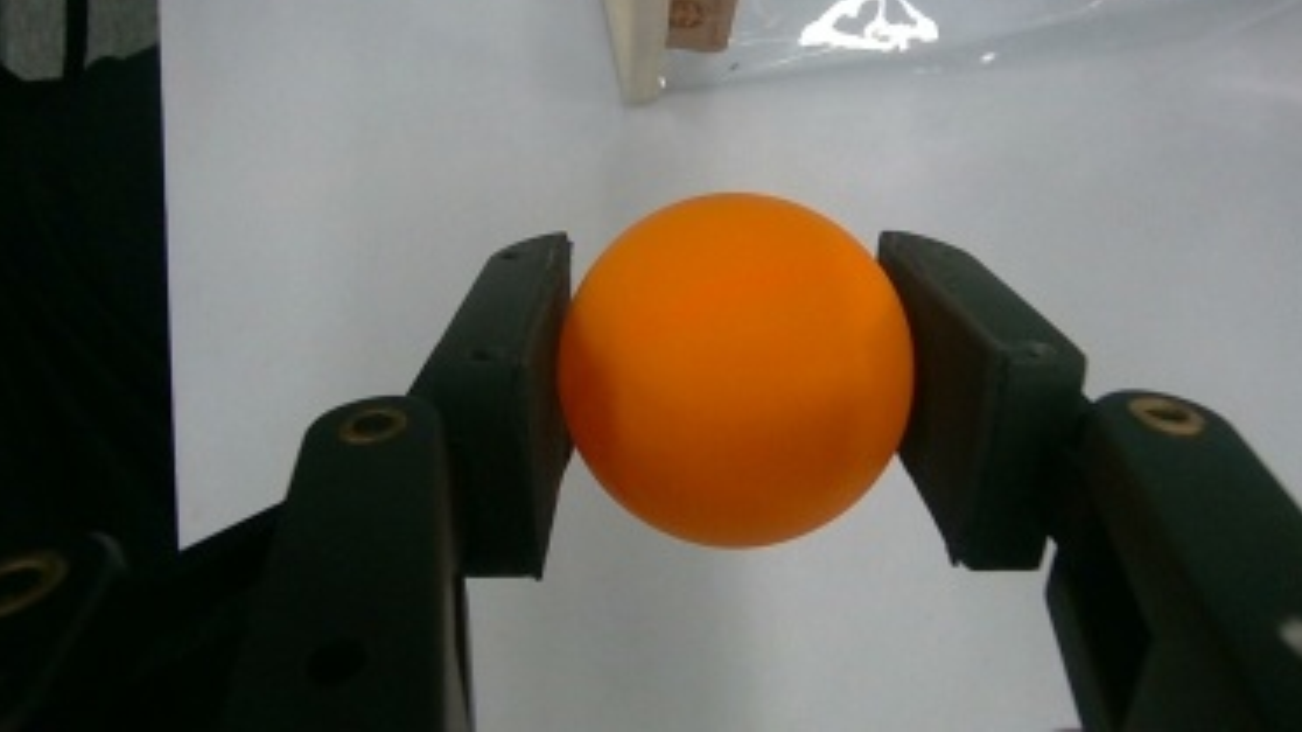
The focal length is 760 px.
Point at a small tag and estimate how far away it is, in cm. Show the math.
Pixel: (694, 1)
Opposite edges: (670, 8), (732, 15)
Apparent span = √((732 − 670)² + (15 − 8)²) = 62 px
Actual span ≈ 1.6 cm
Depth = focal length × actual span ÷ apparent span = 760 × 1.6 ÷ 62 = 19.6 cm
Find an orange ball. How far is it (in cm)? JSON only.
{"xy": [733, 369], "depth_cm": 8.6}
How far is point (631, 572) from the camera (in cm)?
22.9
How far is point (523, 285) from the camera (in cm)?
9.5
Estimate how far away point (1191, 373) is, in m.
0.218
